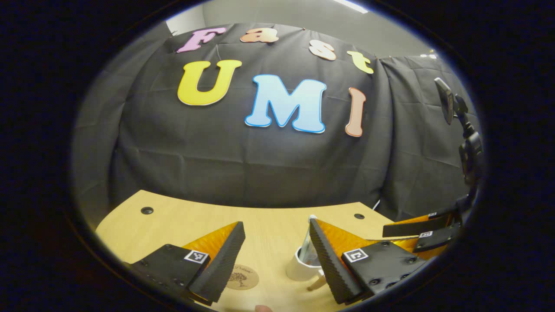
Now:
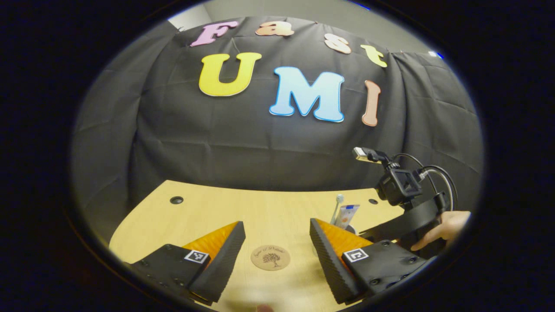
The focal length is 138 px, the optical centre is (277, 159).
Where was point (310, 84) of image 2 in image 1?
[289, 92]
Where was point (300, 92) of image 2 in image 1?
[279, 101]
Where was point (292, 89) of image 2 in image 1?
[270, 98]
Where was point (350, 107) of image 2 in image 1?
[332, 117]
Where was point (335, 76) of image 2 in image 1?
[317, 83]
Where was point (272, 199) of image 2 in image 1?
[245, 216]
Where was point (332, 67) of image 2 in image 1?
[315, 75]
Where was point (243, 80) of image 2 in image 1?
[221, 89]
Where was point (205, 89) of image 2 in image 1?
[183, 98]
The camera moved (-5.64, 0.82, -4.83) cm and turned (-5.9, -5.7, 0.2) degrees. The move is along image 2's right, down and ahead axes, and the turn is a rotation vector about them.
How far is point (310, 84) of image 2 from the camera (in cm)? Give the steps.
Match in image 1: (289, 92)
Lens distortion: too large to triangulate
Estimated depth ≈ 67.5 cm
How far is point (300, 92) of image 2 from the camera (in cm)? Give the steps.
Match in image 1: (279, 101)
Lens distortion: too large to triangulate
Estimated depth ≈ 68.5 cm
